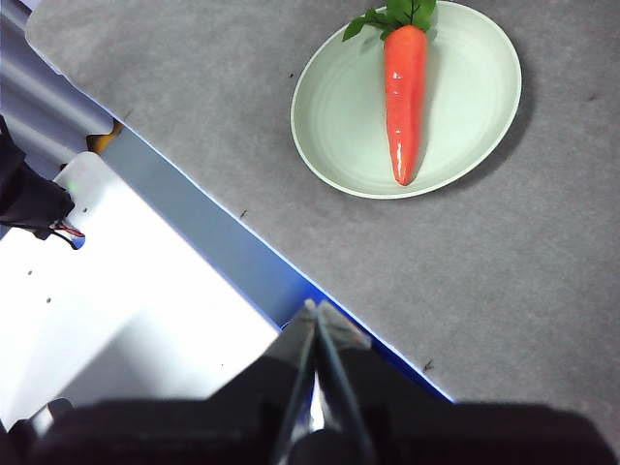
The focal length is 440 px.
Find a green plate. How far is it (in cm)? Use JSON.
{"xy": [472, 62], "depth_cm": 38.7}
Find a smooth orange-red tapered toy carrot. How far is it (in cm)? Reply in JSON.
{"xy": [403, 23], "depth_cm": 39.3}
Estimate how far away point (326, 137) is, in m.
0.420
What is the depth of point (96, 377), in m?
0.415
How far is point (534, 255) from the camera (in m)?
0.325
